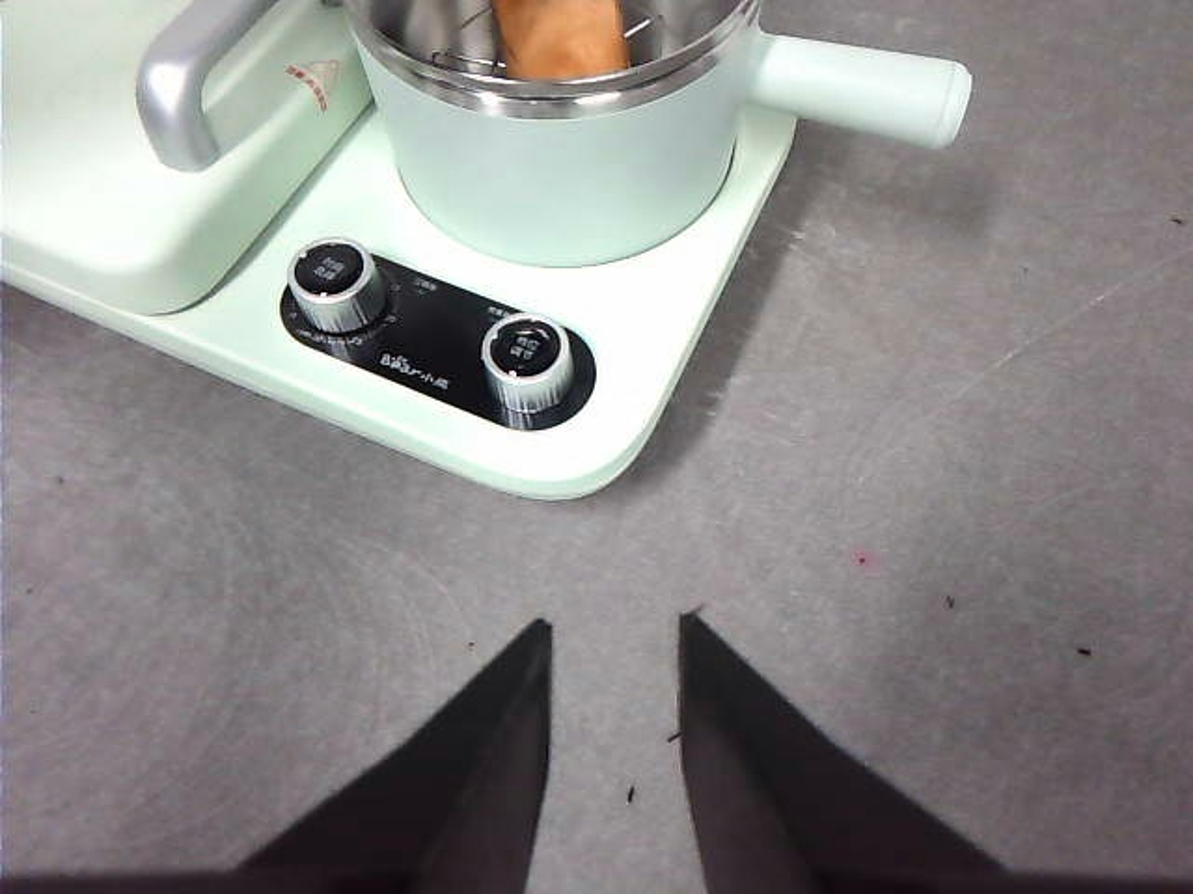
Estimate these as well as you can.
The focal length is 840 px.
[request] If rows were numbered upward starting from the bottom edge, which of the knob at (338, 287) or the wrinkled orange-brown oval potato would be in a higher-numbered row?
[reply] The wrinkled orange-brown oval potato.
[request] If the knob were moved halfway toward the wrinkled orange-brown oval potato, would it then be left of the wrinkled orange-brown oval potato in the camera's view?
[reply] Yes.
[request] Which should a helper touch first if told to work through the objects from right to left in this photo, the wrinkled orange-brown oval potato or the knob?
[reply] The wrinkled orange-brown oval potato.
[request] If the items were listed from top to bottom as they appear in the image, would the knob come after the wrinkled orange-brown oval potato?
[reply] Yes.
